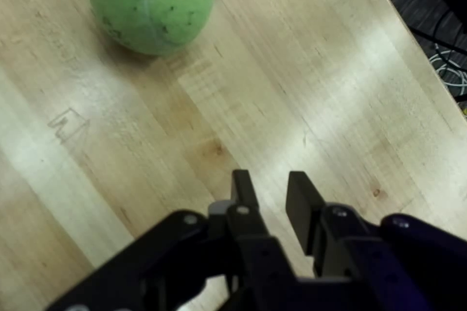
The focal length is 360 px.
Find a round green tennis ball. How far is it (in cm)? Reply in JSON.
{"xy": [151, 15], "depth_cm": 16.7}
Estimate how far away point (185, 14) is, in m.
0.172
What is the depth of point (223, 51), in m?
0.236
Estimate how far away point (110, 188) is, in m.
0.210
